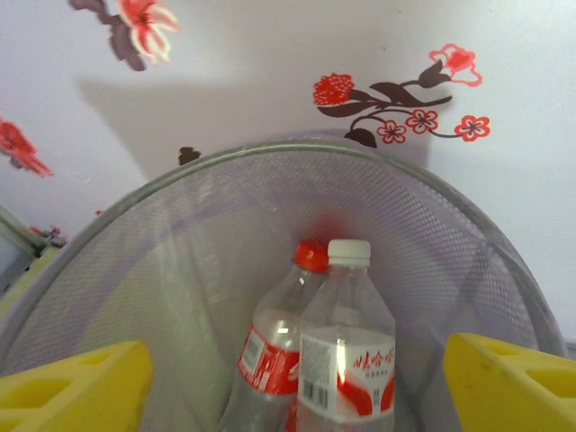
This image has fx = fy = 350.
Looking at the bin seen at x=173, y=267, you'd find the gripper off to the right in this shot.
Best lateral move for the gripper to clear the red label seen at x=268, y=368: right.
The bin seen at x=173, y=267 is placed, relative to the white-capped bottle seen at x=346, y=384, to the left in this shot.
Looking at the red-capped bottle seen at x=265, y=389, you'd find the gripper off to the right in this shot.
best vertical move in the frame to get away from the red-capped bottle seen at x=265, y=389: up
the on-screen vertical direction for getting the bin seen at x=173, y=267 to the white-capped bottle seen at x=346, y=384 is down
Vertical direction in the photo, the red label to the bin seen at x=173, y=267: up.
